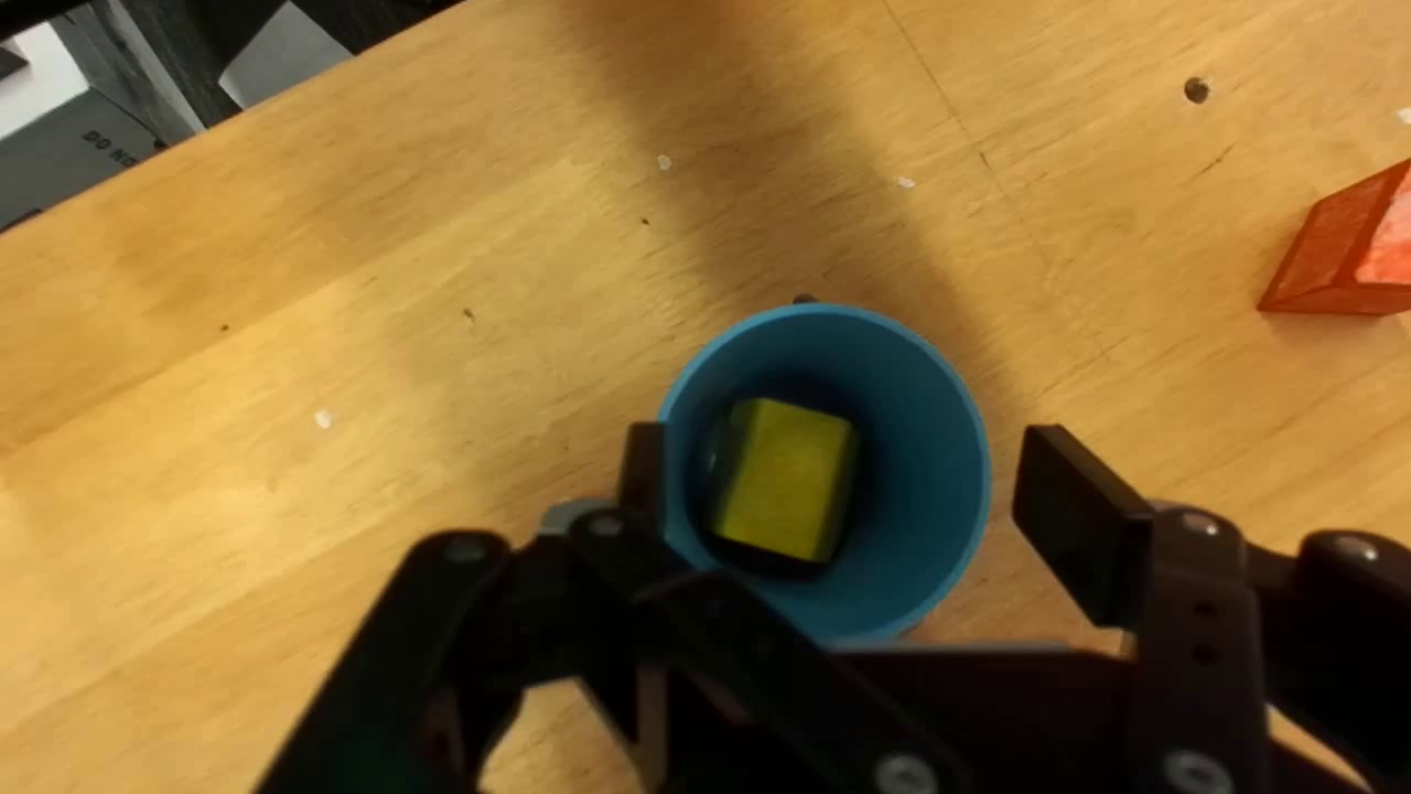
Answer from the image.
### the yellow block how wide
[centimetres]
3.9

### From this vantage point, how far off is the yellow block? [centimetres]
23.7

